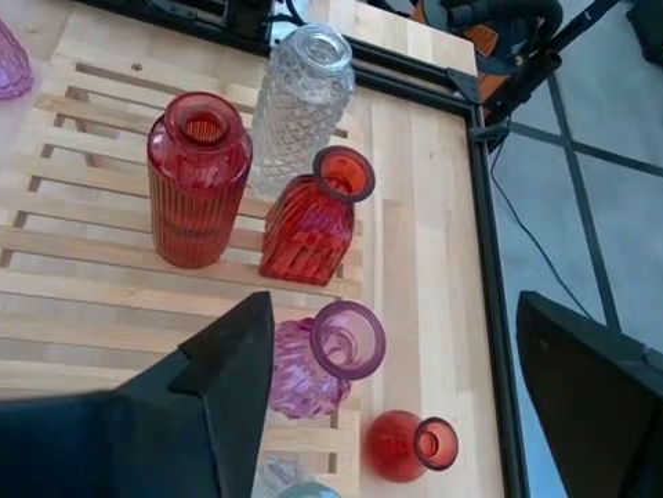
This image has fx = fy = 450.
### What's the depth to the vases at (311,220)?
280 mm.

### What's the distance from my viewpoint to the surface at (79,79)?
346 mm.

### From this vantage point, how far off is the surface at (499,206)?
1808 mm.

